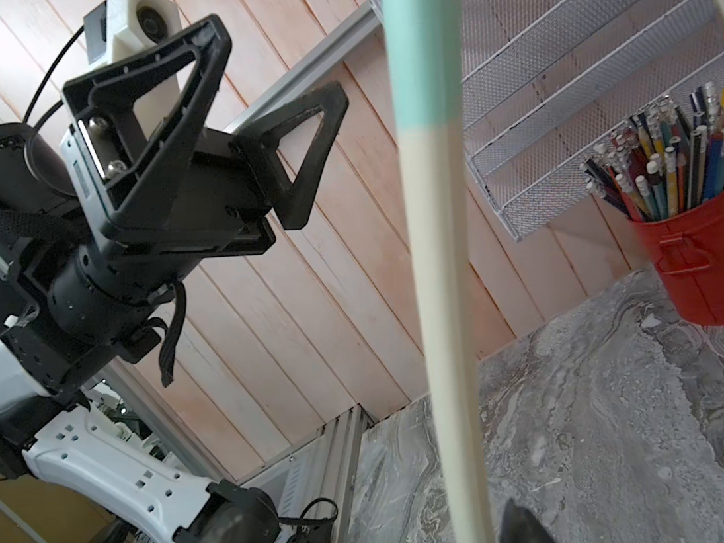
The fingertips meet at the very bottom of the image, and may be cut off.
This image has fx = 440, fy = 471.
distance, fingertips to the red pencil cup - 40.9 cm
